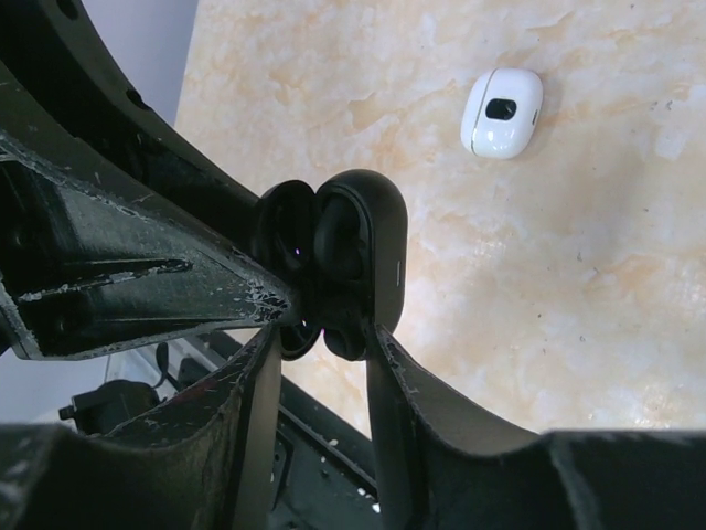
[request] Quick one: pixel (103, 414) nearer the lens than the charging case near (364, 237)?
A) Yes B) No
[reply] B) No
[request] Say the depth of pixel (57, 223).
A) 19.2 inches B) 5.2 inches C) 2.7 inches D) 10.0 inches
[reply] B) 5.2 inches
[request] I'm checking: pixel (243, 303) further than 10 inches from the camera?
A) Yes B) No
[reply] B) No
